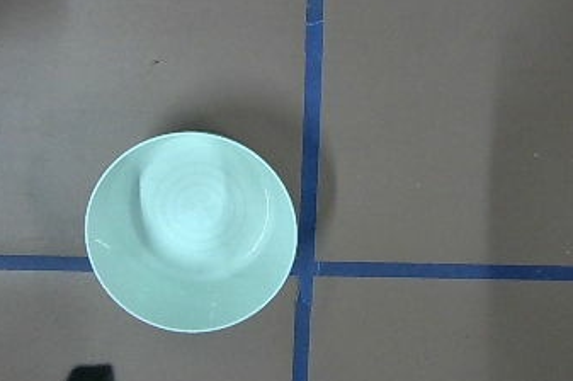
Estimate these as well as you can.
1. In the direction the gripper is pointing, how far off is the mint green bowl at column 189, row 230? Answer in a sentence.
Counting only the direction the gripper points, the mint green bowl at column 189, row 230 is ahead of the jaw tips by 0.319 m.
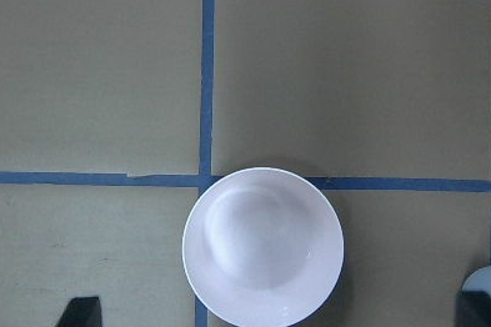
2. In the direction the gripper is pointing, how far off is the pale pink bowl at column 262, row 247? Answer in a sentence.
Counting only the direction the gripper points, the pale pink bowl at column 262, row 247 is ahead of the jaw tips by 0.302 m.
